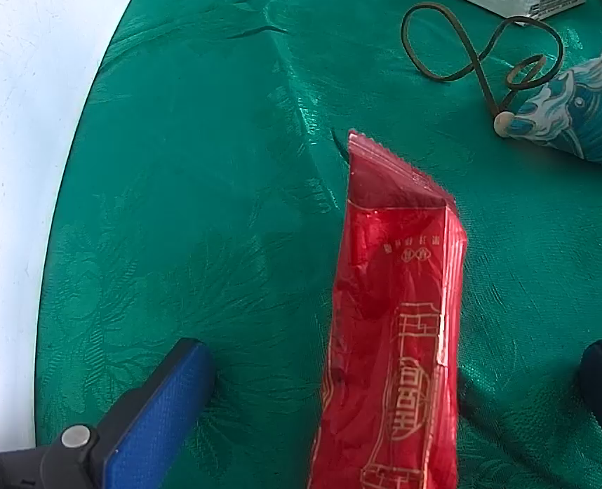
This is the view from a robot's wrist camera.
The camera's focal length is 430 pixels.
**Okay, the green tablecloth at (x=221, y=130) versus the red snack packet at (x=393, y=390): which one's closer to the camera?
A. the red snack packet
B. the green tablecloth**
A

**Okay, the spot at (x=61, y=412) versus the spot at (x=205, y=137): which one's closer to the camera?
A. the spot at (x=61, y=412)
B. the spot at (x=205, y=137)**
A

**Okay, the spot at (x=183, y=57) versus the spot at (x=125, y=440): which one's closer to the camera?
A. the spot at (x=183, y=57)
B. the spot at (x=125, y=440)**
B

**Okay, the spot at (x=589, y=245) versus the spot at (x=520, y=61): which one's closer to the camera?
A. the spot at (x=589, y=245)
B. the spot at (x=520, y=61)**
A

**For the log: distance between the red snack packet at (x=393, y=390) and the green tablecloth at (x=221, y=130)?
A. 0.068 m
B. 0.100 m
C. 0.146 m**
C

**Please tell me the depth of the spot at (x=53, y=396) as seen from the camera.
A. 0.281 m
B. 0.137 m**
B

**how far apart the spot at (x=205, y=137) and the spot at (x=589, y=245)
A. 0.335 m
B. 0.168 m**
B

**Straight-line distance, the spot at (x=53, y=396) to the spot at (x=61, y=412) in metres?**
0.008 m.

